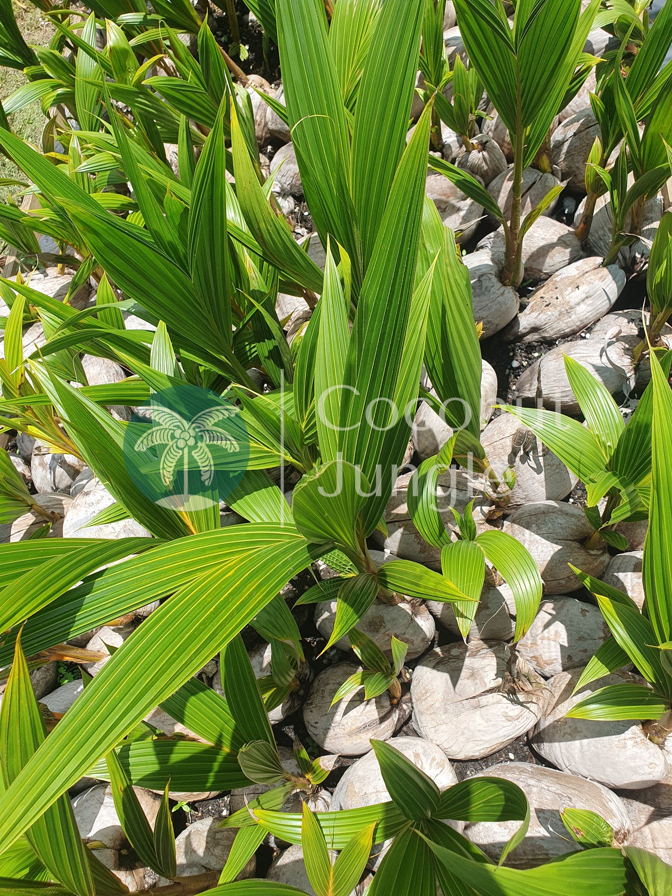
What's the z-distance of the coconut husk at (547, 814) from the camera (mm)? Digits only.
Answer:
941
